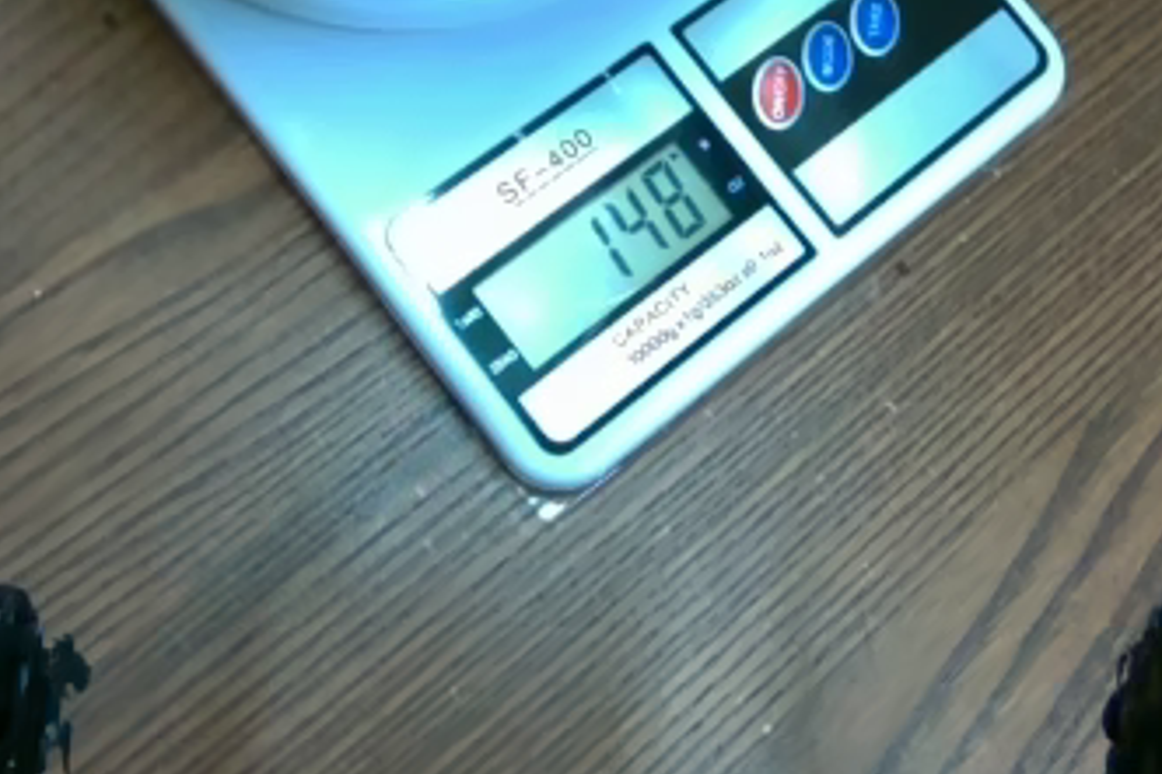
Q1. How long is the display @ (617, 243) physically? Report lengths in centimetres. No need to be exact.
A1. 5

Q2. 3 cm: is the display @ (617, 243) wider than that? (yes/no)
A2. No

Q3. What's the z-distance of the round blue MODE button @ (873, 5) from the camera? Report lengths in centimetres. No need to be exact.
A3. 25

